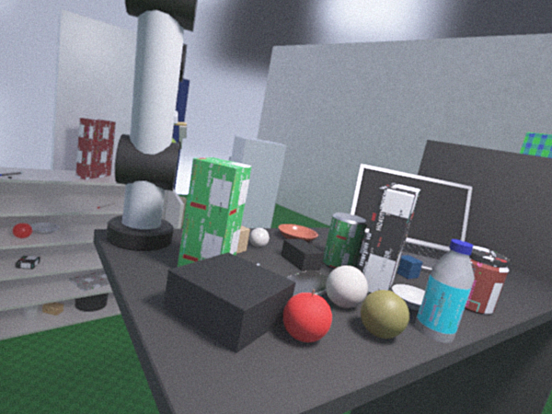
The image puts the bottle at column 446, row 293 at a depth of 506 millimeters.
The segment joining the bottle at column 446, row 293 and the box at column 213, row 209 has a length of 368 millimeters.
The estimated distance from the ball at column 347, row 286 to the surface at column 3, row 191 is 1834 millimeters.
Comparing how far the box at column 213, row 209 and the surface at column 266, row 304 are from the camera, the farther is the box at column 213, row 209.
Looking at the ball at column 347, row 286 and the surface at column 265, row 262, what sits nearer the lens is the ball at column 347, row 286.
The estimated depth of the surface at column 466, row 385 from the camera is 1096 millimeters.
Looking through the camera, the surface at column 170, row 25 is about 534 millimeters away.
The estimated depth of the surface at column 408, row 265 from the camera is 754 millimeters.
